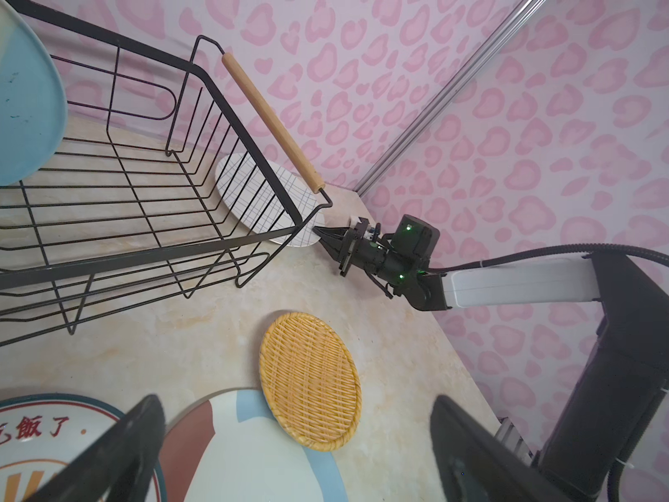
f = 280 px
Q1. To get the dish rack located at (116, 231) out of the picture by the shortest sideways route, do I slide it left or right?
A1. Left

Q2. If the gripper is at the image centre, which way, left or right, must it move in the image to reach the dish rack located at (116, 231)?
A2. Left

